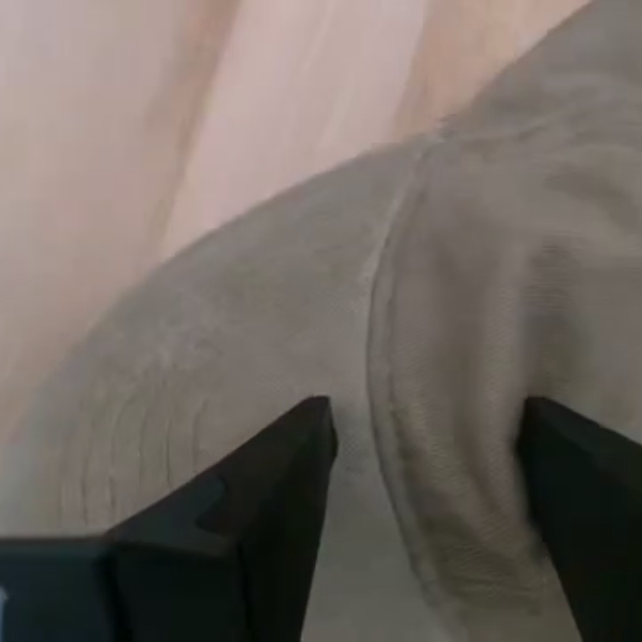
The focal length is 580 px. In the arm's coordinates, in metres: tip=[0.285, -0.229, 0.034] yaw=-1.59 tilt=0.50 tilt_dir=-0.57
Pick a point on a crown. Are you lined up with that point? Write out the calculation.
Crown: pixel (423, 444)
Spot straight below the gripper: (422, 425)
Offset right in the picture ≈ 0.000 m
Offset up in the picture ≈ -0.004 m
Picture right, in the arm's axes = (cos(yaw), sin(yaw)) = (cos(-1.59), sin(-1.59)) = (-0.019, -1.000)
Picture up, in the arm's axes = (-sin(yaw), cos(yaw)) = (1.000, -0.019)
Move = offset right × picture right + offset up × picture up = 0.000 × (-0.019, -1.000) + (-0.004) × (1.000, -0.019) = (-0.004, 0.000) m
New position = tip + move = (0.285, -0.229) + (-0.004, 0.000) = (0.281, -0.229) m
Distance to move = √((-0.004)² + 0.000²) = 0.004 m
Lined up (within 0.02 m)? 0.004 < 0.02, so yes
